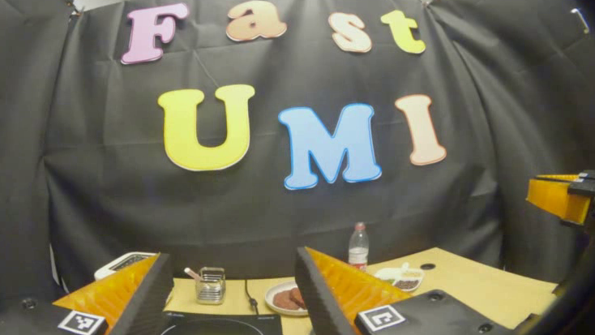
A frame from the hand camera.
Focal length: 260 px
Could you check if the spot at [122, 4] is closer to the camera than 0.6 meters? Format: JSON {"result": false}
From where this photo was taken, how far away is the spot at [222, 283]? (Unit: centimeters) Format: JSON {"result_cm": 71.1}
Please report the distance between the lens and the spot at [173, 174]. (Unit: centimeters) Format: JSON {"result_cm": 82.8}
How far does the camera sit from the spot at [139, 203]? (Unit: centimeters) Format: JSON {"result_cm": 78.9}
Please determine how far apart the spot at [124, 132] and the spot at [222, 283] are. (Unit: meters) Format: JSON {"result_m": 0.702}
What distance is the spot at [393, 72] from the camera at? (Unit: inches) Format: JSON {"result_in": 42.1}
